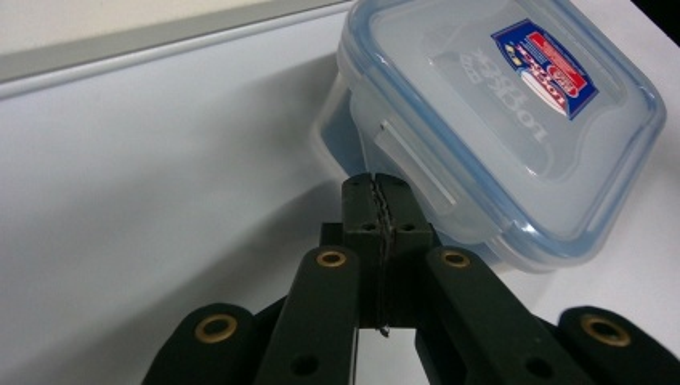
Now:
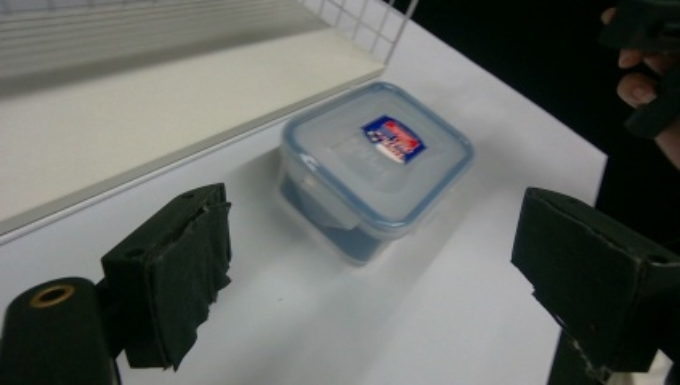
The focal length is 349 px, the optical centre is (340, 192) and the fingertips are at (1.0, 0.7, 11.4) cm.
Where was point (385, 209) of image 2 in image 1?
[543, 215]
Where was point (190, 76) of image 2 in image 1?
out of view
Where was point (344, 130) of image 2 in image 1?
[461, 33]
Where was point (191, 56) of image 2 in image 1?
out of view
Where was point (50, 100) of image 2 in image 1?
out of view
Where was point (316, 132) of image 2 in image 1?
[411, 27]
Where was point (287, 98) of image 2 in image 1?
out of view
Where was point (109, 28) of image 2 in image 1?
out of view
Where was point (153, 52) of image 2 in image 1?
out of view
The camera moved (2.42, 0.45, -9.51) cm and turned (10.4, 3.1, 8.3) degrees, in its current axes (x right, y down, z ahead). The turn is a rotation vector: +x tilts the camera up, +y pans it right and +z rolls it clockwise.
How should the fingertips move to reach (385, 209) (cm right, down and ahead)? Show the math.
In image 1: (543, 215)
Lens distortion: small
Corrected for the turn = (543, 215) rotated by (-10.4, -3.1, -8.3) degrees = (528, 250)
Parallax in x = 528 - 385 = 143 px
Pixels from centre = 528 - 340 = 188 px
Depth = (focal length * move right - pixels from centre * move ahead) / parallax = (349 * 2.42 - 188 * (-9.51)) / 143 = (844.58 - (-1787.88)) / 143 = 2632.46 / 143 = 18.4 cm
Right of the camera = (x - centre x) * depth / focal length = (385 - 340) * 18.4 / 349 = 2.4 cm
Down from the camera = (y - centre y) * depth / focal length = (209 - 192) * 18.4 / 349 = 0.9 cm
Offset = (right, down, depth) - fingertips = (2.4, 0.9, 18.4) - (1.0, 0.7, 11.4) = (1.4, 0.2, 7.0) cm
Between the fingers? no
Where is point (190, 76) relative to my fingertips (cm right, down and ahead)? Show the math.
In image 1: out of view, so can't triangulate
Estimated depth: about 25.3 cm
Right of the camera: about -11.0 cm
Down from the camera: about -8.5 cm
Offset = (right, down, depth) - fingertips = (-11.0, -8.5, 25.3) - (1.0, 0.7, 11.4) = (-12.0, -9.2, 13.9) cm
Between the fingers? no
